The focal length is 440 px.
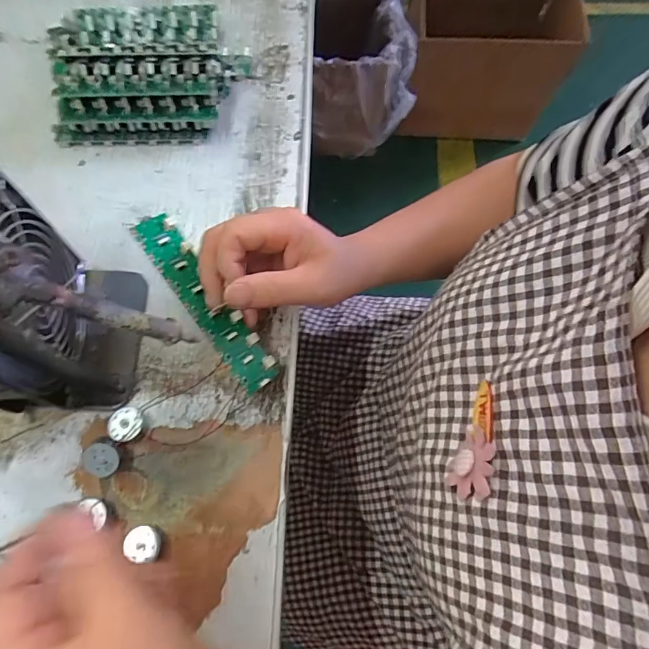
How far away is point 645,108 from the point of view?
0.26 metres

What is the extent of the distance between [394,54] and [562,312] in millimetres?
962

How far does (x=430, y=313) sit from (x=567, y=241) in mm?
102

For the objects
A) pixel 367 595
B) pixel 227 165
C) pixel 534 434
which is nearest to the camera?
pixel 534 434

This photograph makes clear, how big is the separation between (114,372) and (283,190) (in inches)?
8.01

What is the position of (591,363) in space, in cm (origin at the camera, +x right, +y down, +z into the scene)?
(11.3, 1.7, 19.8)

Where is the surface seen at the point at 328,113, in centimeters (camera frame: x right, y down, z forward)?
(0.5, -50.0, 105.7)

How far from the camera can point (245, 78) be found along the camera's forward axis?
42.1 cm

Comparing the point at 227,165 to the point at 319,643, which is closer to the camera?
the point at 227,165

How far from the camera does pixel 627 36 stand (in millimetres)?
1433

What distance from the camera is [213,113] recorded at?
0.39 metres

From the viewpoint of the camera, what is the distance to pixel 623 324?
0.19 meters

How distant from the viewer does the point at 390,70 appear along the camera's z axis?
98.0 cm

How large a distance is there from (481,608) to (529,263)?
0.590 feet

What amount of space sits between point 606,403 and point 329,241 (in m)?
0.18

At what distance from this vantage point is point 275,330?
0.34m

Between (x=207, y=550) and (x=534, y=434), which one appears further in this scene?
(x=207, y=550)

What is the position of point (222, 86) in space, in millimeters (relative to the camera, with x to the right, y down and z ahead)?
(-96, -219, 404)

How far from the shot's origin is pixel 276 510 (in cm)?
29.5

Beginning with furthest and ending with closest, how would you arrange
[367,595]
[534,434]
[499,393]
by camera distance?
[367,595] → [499,393] → [534,434]

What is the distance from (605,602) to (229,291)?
0.23 m

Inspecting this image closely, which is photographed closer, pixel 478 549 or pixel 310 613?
pixel 478 549

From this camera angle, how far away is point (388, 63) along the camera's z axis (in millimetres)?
989
